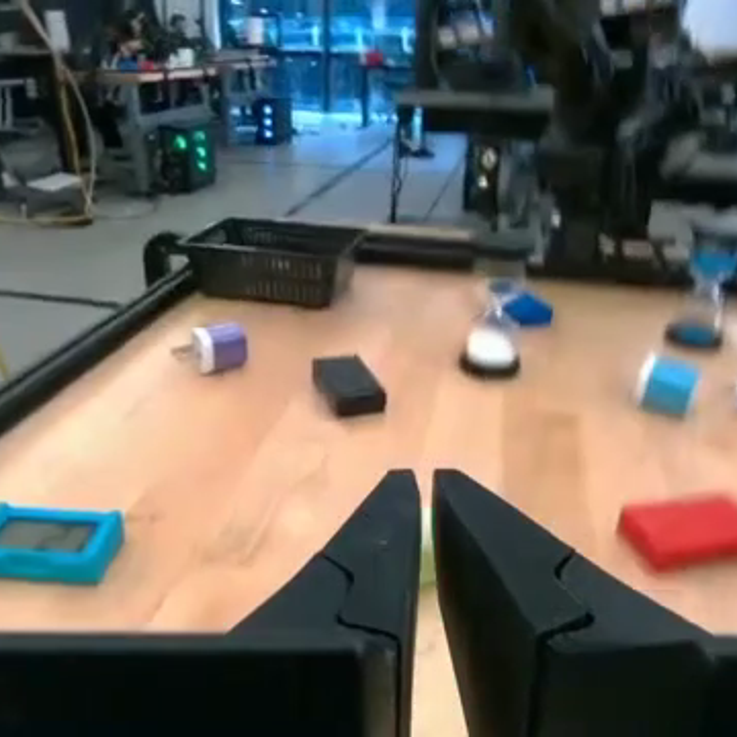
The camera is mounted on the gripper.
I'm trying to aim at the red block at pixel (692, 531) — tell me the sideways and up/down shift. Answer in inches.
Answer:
Right by 5.8 inches, then down by 4.8 inches.
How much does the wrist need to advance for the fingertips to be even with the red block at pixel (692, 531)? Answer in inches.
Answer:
6.8 inches.
